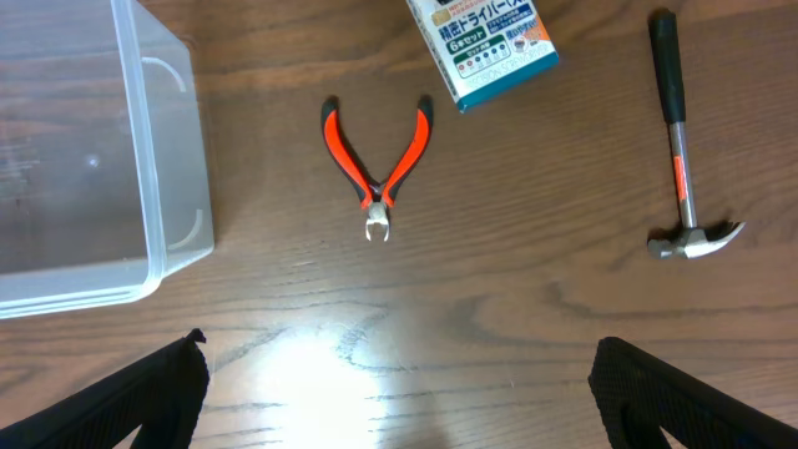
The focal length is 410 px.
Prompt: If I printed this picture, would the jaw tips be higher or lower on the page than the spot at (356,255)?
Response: Lower.

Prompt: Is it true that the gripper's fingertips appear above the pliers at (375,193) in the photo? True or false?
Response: False.

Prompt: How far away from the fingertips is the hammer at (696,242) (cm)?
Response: 30.4cm.

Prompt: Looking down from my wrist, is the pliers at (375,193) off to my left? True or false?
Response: True.

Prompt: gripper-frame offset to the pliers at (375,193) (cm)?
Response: Left: 1.6cm, down: 3.7cm, forward: 21.7cm.

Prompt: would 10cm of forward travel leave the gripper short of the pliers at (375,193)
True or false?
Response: True.

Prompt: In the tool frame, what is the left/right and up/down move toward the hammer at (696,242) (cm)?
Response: Right: 22.3cm, down: 6.6cm.

